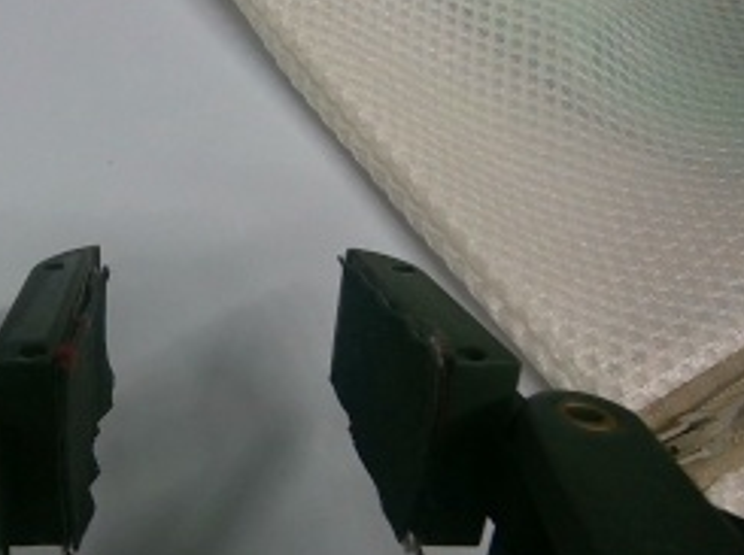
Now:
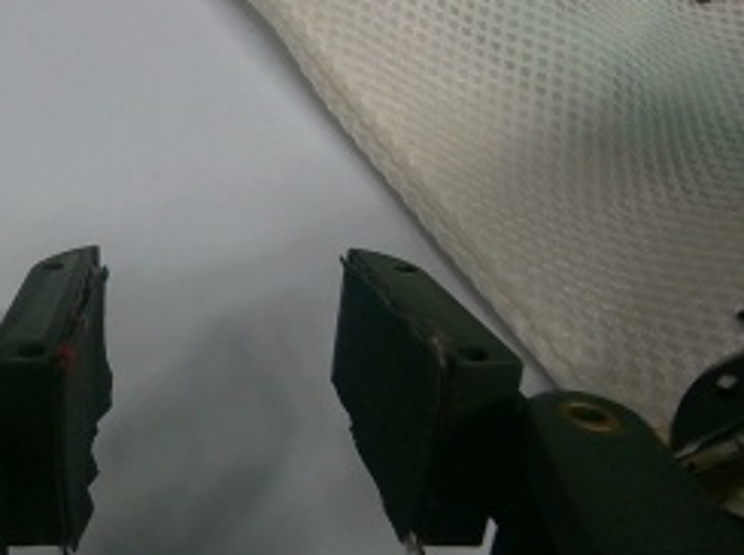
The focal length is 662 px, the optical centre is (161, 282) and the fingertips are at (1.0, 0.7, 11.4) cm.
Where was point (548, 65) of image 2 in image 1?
[523, 30]
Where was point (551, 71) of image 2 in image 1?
[526, 37]
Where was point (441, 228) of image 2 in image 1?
[411, 206]
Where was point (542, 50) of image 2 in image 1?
[517, 15]
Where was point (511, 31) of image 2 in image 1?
out of view
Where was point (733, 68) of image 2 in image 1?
[720, 27]
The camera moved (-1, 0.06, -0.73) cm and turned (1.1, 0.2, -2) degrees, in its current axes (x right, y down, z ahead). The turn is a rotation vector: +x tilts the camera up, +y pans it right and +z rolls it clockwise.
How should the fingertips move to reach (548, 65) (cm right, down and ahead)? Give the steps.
In image 1: (523, 30)
Lens distortion: small
With the camera's turn undone = (523, 30) rotated by (-1.1, -0.2, 2) degrees = (526, 58)
Parallax in x = 526 - 548 = -22 px
Pixels from centre = 526 - 161 = 365 px
Depth = (focal length * move right - pixels from centre * move ahead) / parallax = (662 * (-1) - 365 * (-0.73)) / (-22) = (-662 - (-266.45)) / (-22) = -395.55 / (-22) = 18.0 cm
Right of the camera = (x - centre x) * depth / focal length = (548 - 161) * 18.0 / 662 = 10.5 cm
Down from the camera = (y - centre y) * depth / focal length = (65 - 282) * 18.0 / 662 = -5.9 cm
From the fingertips = (right, down, depth) - fingertips = (10.5, -5.9, 18.0) - (1.0, 0.7, 11.4) = (9.5, -6.6, 6.6) cm
Between the fingers? no
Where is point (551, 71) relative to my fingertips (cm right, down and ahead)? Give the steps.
In image 1: (526, 37)
Lens distortion: small
With the camera's turn undone = (526, 37) rotated by (-1.1, -0.2, 2) degrees = (529, 64)
Parallax in x = 529 - 551 = -22 px
Pixels from centre = 529 - 161 = 368 px
Depth = (focal length * move right - pixels from centre * move ahead) / parallax = (662 * (-1) - 368 * (-0.73)) / (-22) = (-662 - (-268.64)) / (-22) = -393.36 / (-22) = 17.9 cm
Right of the camera ≈ 10.7 cm
Down from the camera ≈ -5.8 cm
From the fingertips = (right, down, depth) - fingertips = (10.7, -5.8, 17.9) - (1.0, 0.7, 11.4) = (9.7, -6.5, 6.5) cm
Between the fingers? no
